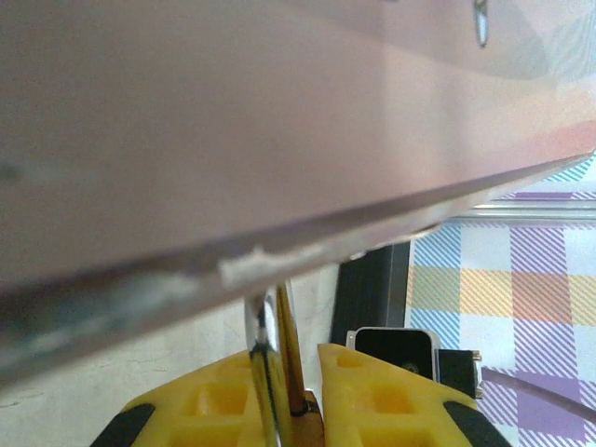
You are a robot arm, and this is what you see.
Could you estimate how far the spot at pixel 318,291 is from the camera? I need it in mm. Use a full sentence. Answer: The spot at pixel 318,291 lies at roughly 414 millimeters from the camera.
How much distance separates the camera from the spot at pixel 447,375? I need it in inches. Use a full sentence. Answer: The spot at pixel 447,375 appears at a camera distance of 7.2 inches.
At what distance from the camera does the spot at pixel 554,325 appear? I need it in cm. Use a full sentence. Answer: The camera is separated from the spot at pixel 554,325 by 62.2 centimeters.
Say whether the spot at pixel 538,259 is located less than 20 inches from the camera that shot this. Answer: no
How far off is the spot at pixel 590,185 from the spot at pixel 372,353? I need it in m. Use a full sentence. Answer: A string stretched from the spot at pixel 372,353 to the spot at pixel 590,185 would measure 0.640 meters.
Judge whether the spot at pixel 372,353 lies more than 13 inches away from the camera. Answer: no
